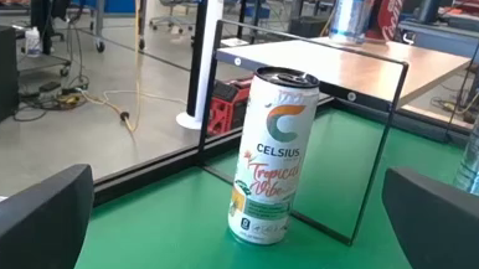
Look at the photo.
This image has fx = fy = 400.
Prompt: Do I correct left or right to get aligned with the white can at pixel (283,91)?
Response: right

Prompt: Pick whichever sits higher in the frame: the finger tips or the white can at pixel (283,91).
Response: the white can at pixel (283,91)

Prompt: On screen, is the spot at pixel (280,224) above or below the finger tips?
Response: below

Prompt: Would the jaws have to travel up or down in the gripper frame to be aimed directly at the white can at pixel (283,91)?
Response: down

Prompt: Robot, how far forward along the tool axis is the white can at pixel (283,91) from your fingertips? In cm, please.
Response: 20 centimeters

